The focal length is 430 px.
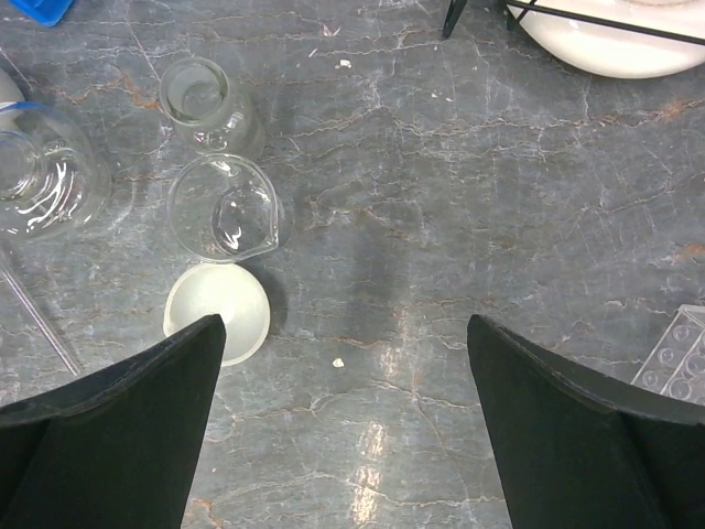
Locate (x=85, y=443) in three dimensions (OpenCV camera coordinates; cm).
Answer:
(-4.5, 3.0, 7.2)

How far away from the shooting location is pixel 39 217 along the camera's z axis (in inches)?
9.31

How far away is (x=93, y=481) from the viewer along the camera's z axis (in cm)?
7.4

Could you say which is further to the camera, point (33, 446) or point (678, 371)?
point (678, 371)

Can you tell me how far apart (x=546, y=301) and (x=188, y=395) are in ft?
0.828

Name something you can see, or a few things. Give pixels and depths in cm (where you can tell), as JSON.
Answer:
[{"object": "clear tube rack", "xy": [678, 353]}, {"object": "larger beaker", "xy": [44, 170]}, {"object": "white round dish", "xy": [225, 291], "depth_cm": 27.1}, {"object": "thin glass rod", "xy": [39, 320]}, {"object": "clear spouted beaker", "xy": [226, 208]}, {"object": "smaller clear glass vessel", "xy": [204, 99]}]

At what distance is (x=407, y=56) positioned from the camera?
0.294 meters

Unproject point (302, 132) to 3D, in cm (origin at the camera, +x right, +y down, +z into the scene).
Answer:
(-3.2, -9.0, 29.1)

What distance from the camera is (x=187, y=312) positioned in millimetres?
271

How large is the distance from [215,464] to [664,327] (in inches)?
12.71

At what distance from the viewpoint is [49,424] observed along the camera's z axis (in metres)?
0.064

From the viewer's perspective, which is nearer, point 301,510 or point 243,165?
point 243,165

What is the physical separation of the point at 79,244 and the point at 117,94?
10.4 centimetres

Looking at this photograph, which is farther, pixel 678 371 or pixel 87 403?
pixel 678 371

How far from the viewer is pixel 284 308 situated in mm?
289

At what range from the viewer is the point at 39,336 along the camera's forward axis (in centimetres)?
28.4

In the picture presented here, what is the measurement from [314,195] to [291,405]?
142mm

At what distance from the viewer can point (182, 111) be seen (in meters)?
0.211
